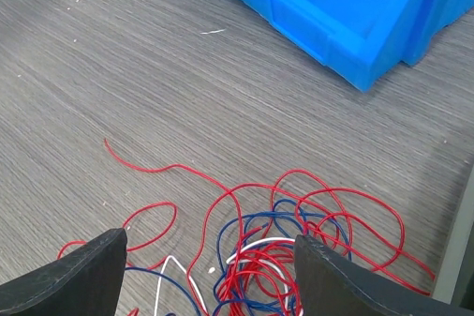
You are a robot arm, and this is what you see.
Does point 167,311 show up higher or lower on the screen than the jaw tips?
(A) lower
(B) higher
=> A
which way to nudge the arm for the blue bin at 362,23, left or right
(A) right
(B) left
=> A
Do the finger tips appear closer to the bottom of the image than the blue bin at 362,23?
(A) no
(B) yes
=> B
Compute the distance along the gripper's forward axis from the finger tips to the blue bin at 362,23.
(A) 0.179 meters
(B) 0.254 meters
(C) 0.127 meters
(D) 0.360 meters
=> B
